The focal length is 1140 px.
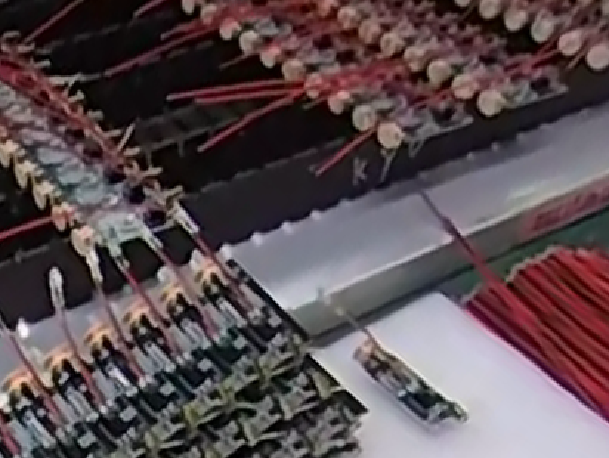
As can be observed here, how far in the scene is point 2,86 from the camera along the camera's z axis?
0.476 m

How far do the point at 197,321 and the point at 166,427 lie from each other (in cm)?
4.4

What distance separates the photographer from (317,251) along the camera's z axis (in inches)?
18.86

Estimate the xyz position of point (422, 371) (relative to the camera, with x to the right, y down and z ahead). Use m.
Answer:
(0.043, 0.053, 0.423)

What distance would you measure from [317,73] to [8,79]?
0.135 meters

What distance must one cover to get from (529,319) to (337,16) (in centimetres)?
18.4

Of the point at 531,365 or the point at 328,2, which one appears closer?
the point at 531,365

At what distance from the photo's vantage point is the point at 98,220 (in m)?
0.413

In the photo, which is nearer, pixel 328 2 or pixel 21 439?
pixel 21 439

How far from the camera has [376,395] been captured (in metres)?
0.414

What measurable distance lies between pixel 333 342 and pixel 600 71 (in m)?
0.208

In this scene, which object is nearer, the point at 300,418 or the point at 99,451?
the point at 99,451

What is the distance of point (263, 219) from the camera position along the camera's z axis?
0.489 meters

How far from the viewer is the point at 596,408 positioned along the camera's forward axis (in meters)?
0.429

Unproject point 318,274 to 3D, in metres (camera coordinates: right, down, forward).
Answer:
(0.006, 0.019, 0.473)

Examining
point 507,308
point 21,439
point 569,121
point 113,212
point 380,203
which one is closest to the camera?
point 21,439

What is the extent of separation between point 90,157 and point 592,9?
283mm

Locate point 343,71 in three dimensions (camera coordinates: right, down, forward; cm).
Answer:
(1.7, -7.0, 51.1)

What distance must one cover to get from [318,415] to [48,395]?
0.089 m

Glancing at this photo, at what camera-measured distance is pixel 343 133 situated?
489 mm

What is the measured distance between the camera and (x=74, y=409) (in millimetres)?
343

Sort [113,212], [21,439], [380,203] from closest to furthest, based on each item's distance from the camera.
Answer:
1. [21,439]
2. [113,212]
3. [380,203]

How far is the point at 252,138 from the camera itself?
0.514m
